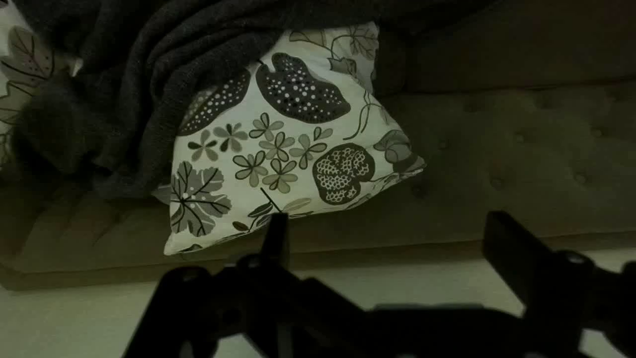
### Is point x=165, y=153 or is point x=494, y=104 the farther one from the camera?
point x=494, y=104

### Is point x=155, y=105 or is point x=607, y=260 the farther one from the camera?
point x=607, y=260

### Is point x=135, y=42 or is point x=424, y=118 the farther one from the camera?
point x=424, y=118

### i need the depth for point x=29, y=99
0.599 m

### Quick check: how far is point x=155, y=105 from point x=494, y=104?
0.712 m

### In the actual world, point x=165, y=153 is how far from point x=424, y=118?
0.558 m

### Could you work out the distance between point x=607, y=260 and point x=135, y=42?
0.976 m

